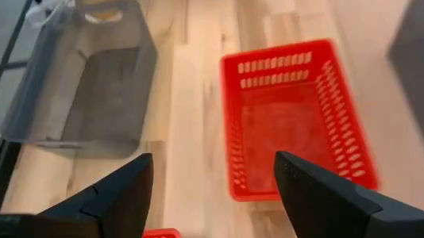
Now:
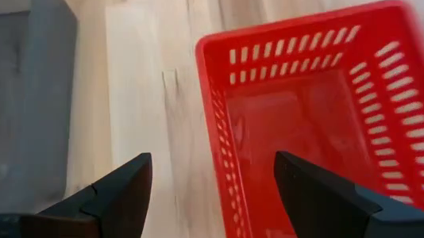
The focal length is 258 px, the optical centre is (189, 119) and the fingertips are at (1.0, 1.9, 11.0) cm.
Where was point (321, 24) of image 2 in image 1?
[289, 50]
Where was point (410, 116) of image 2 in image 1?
[342, 117]
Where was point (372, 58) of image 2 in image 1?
[323, 73]
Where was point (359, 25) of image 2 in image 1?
[311, 52]
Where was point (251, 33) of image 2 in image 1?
[250, 54]
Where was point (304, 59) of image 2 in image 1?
[285, 72]
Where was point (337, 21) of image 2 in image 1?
[298, 49]
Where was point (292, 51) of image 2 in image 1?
[276, 66]
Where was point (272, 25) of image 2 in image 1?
[262, 50]
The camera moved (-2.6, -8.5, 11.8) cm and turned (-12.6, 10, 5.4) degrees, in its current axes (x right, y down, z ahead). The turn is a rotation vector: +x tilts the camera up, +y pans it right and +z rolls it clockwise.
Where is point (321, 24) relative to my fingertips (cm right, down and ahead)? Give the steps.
Same point in image 1: (289, 50)
Lens distortion: small
Corrected for the turn = (289, 50) rotated by (12.6, -10, -5.4) degrees = (237, -18)
Shift in x = 237 - 321 = -84 px
Pixels from centre = 237 - 189 = 48 px
Depth = (focal length * move right - pixels from centre * move ahead) / shift = (258 * (-2.6) - 48 * 11.8) / (-84) = (-670.8 - 566.4) / (-84) = -1237.2 / (-84) = 14.7 cm
Right of the camera = (x - centre x) * depth / focal length = (321 - 189) * 14.7 / 258 = 7.5 cm
Down from the camera = (y - centre y) * depth / focal length = (24 - 119) * 14.7 / 258 = -5.4 cm
From the fingertips = (right, down, depth) - fingertips = (7.5, -5.4, 14.7) - (1.0, 1.9, 11.0) = (6.5, -7.3, 3.7) cm
Would the fingertips close on that exact spot? no
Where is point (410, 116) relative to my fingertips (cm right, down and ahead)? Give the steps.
Same point in image 1: (342, 117)
Lens distortion: small
Corrected for the turn = (342, 117) rotated by (12.6, -10, -5.4) degrees = (286, 50)
Shift in x = 286 - 410 = -124 px
Pixels from centre = 286 - 189 = 97 px
Depth = (focal length * move right - pixels from centre * move ahead) / shift = (258 * (-2.6) - 97 * 11.8) / (-124) = (-670.8 - 1144.6) / (-124) = -1815.4 / (-124) = 14.6 cm
Right of the camera: about 12.7 cm
Down from the camera: about -0.2 cm
From the fingertips = (right, down, depth) - fingertips = (12.7, -0.2, 14.6) - (1.0, 1.9, 11.0) = (11.7, -2.1, 3.6) cm
Would the fingertips close on that exact spot? no
